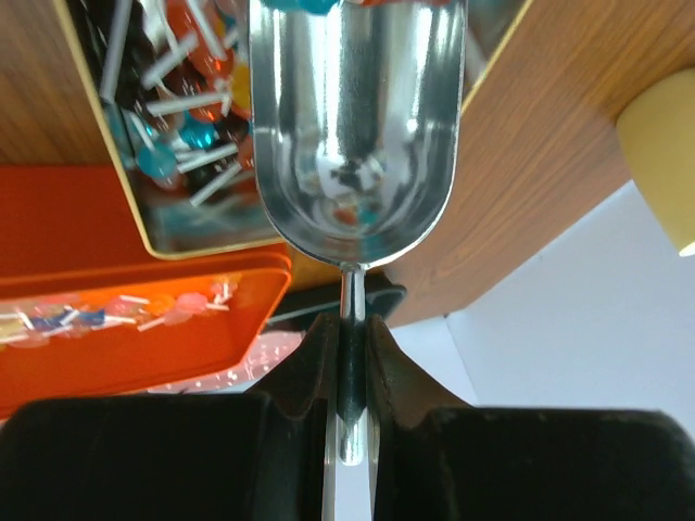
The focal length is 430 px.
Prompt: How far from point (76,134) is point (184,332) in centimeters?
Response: 17.0

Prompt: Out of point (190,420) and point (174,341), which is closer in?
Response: point (190,420)

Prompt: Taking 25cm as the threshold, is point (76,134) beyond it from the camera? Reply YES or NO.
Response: NO

